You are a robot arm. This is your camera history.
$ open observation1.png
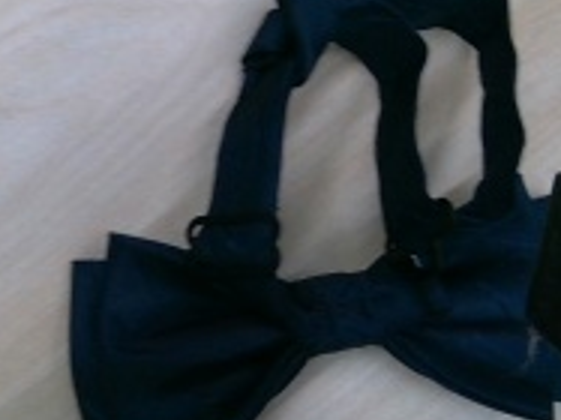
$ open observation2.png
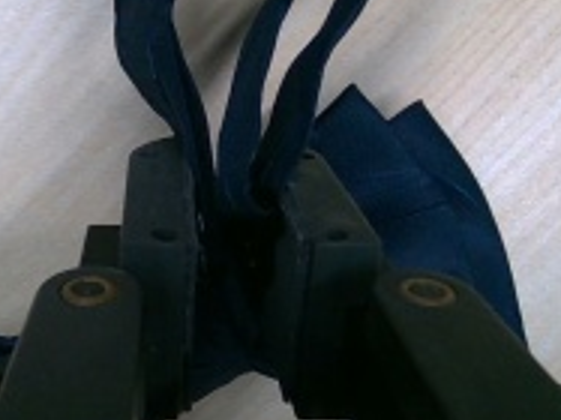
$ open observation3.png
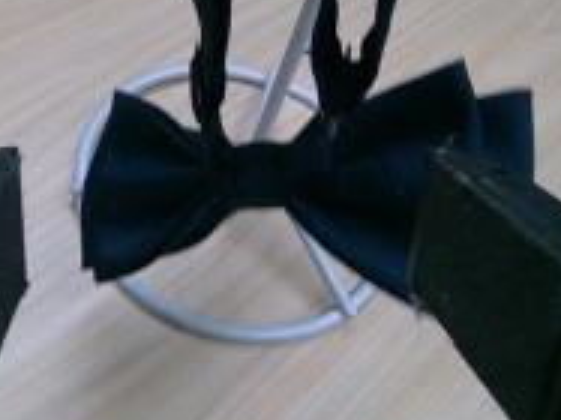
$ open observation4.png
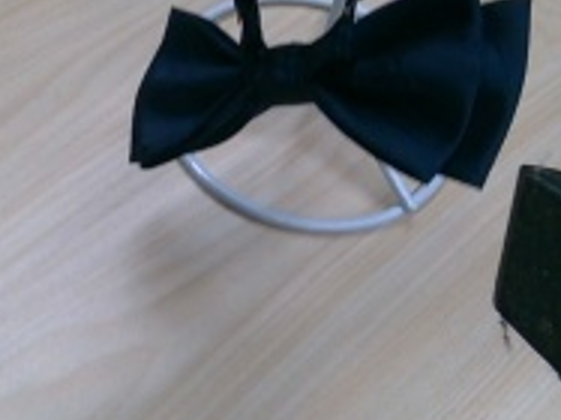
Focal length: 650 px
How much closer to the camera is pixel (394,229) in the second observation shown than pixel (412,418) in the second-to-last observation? 5.1 inches.
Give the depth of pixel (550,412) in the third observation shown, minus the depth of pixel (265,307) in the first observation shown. -2.6 inches.
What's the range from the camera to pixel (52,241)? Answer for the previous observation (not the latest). 9.5 inches.
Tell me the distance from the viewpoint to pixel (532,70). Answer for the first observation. 6.9 inches.
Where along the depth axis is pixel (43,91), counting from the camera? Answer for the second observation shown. 4.8 inches.
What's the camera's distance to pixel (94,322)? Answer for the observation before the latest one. 9.0 inches.
